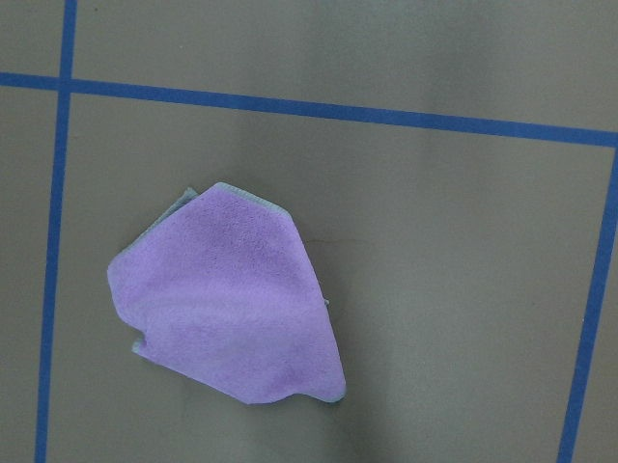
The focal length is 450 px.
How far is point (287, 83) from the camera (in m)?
0.32
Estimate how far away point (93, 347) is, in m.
0.35
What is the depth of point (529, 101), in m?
0.30
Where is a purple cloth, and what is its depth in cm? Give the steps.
Pixel: (217, 286)
Edge pixels: (180, 204), (260, 402)
Size in pixels = √((260 - 180)² + (402 - 204)²) = 214 px
Real size ≈ 15.2 cm
Distance from the camera = focal length × real size / size in pixels = 450 × 15.2 / 214 = 32.0 cm
